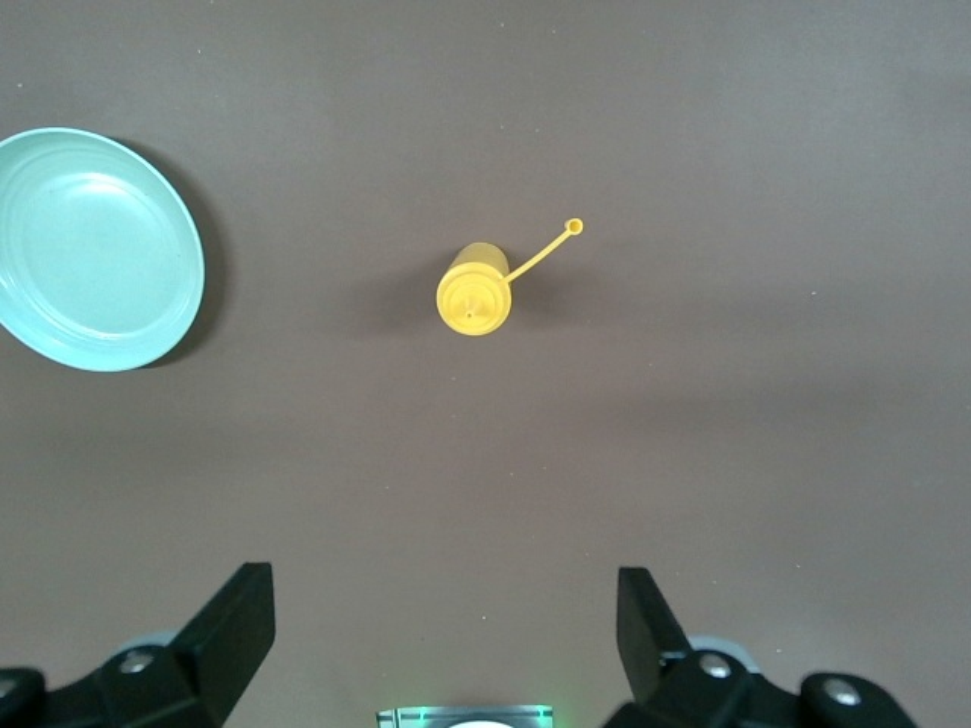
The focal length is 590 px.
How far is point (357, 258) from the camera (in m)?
0.503
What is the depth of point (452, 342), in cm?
52.5
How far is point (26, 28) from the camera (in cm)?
45.3
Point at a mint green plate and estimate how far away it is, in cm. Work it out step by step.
Location: (102, 272)
Edges: (102, 137), (102, 370)
Span in pixels = 370 - 137 = 233 px
Physical span ~ 19.4 cm
Distance from the camera = focal length * physical span / span in pixels = 590 * 19.4 / 233 = 49.1 cm
